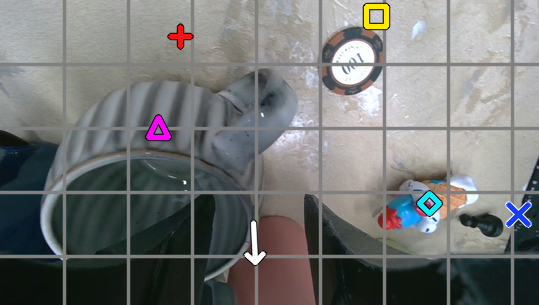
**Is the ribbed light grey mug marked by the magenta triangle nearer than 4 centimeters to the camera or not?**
no

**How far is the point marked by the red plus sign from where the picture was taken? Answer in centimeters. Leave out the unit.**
14.4

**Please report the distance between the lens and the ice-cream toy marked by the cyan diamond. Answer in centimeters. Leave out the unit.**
18.7

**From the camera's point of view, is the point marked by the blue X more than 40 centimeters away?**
no

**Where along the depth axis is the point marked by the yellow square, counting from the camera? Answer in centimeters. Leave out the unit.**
15.0

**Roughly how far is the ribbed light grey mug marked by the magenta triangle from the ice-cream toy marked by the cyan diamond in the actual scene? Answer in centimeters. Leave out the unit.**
17.9

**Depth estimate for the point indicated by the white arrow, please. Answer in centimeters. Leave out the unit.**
17.6

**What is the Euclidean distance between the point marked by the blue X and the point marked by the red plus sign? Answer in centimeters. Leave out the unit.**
34.0

